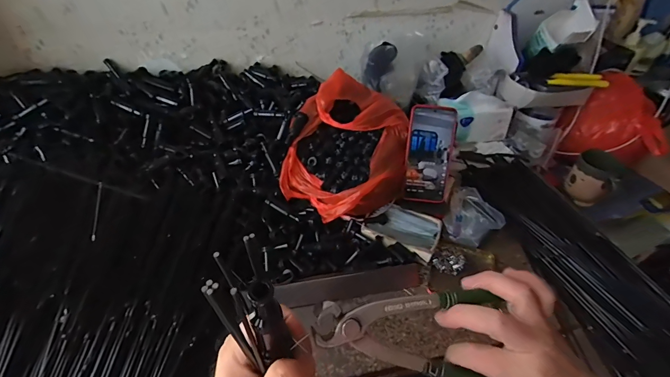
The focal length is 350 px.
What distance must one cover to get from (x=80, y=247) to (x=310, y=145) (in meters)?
0.38

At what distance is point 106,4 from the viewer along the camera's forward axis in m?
0.68

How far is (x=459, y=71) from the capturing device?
0.84 meters

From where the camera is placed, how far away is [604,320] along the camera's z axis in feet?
1.68

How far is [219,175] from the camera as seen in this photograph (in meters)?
0.61

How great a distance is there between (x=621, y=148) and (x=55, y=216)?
1.13m

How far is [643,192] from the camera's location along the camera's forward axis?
866mm

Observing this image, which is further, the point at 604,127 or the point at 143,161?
the point at 604,127

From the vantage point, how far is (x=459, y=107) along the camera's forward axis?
0.80 meters

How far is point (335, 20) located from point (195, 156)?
0.45m

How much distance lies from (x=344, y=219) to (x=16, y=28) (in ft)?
2.36

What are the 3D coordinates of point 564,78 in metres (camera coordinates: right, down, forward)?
(0.518, -0.248, 0.808)

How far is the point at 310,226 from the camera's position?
23.37 inches

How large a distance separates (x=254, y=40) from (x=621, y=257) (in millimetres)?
835

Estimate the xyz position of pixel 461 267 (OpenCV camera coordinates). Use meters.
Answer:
(0.210, 0.133, 0.583)

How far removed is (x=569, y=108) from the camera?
83.5 cm

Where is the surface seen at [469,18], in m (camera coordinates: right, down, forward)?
(0.328, -0.417, 0.877)

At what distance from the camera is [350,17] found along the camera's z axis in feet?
2.69

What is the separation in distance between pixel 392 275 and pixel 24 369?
47.6 centimetres

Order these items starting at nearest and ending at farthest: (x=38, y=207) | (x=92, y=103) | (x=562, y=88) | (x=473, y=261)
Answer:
(x=38, y=207) < (x=473, y=261) < (x=92, y=103) < (x=562, y=88)

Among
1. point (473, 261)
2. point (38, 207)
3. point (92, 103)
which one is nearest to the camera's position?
point (38, 207)

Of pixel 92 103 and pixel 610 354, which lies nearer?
pixel 610 354

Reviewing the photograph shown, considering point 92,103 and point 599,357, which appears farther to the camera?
point 92,103
